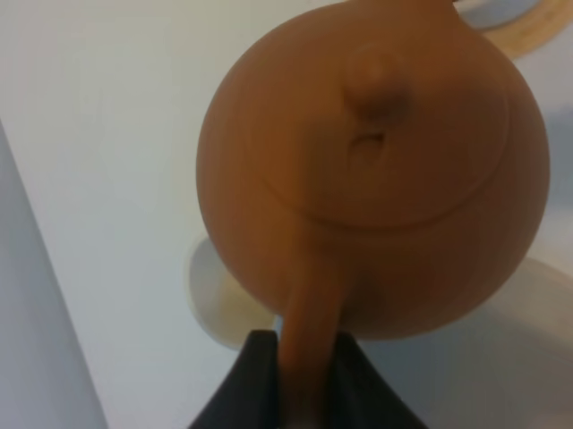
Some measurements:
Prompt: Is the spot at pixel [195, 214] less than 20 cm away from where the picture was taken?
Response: No.

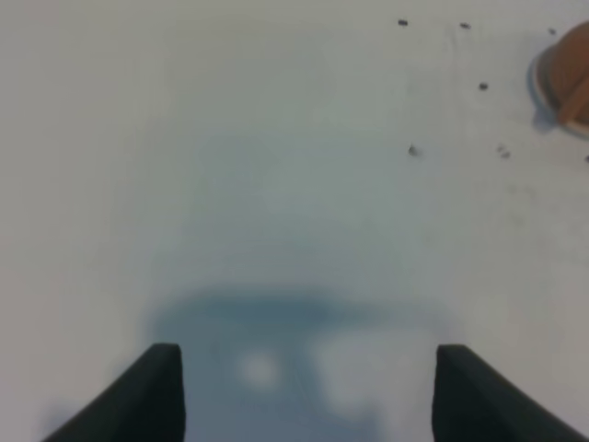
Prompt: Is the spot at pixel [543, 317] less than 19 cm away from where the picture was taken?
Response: No.

